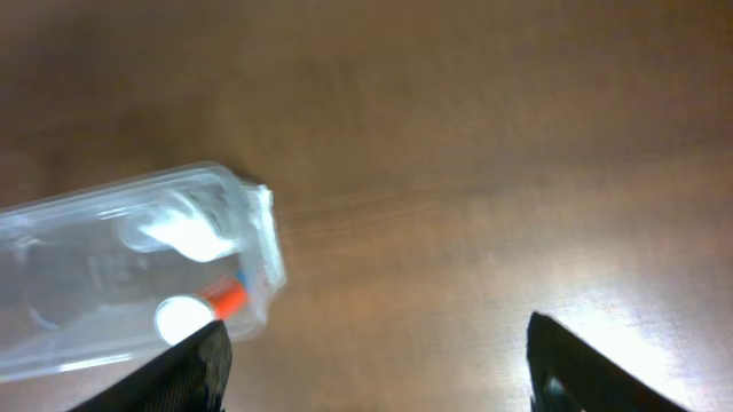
**Question:** What's the camera depth reading for the spot at (449, 92)? Give it in cm. Number only.
**Answer:** 35.0

**Question:** Guess how far the spot at (372, 38) is from the lens. Give it in cm. Number only.
**Answer:** 35.5

**Question:** Which of the spot at (53, 206) and the spot at (598, 60) is at the front, depth-wise?
**Answer:** spot at (598, 60)

**Question:** Can you estimate how far the spot at (53, 206) is from the spot at (372, 38)? Give it in cm. Number only.
**Answer:** 37.9

**Question:** Determine the distance from the spot at (449, 92) to the spot at (288, 30). Give it in cm. Number only.
**Answer:** 16.8

